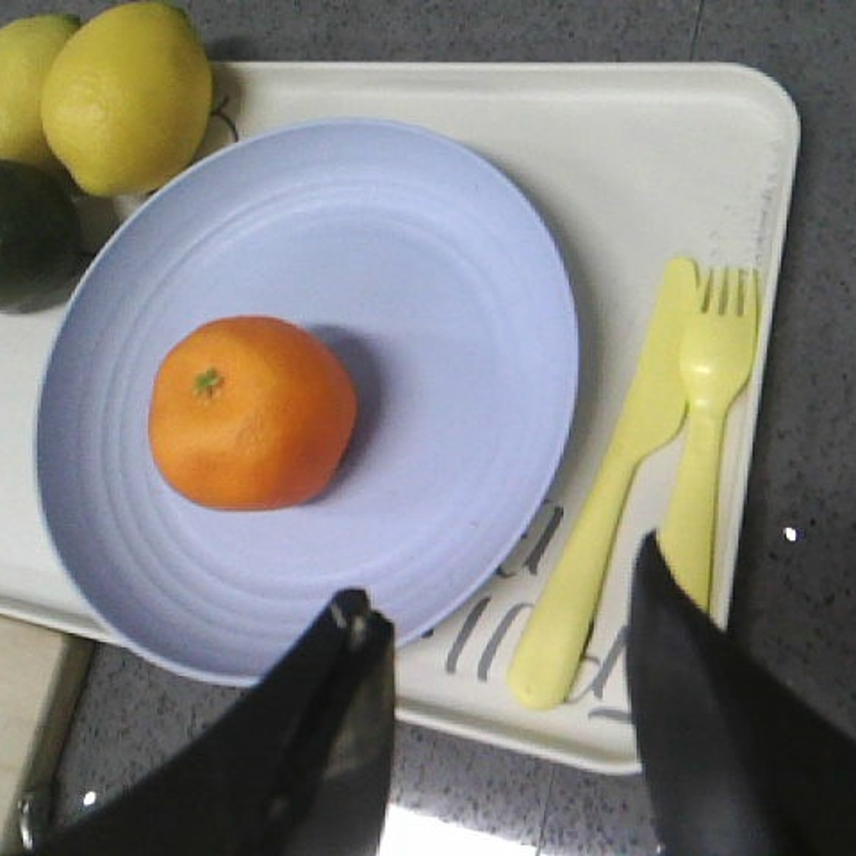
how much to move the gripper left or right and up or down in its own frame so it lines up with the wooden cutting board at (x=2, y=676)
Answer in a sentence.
It's 19.2 cm left and 14.7 cm down in the gripper's frame.
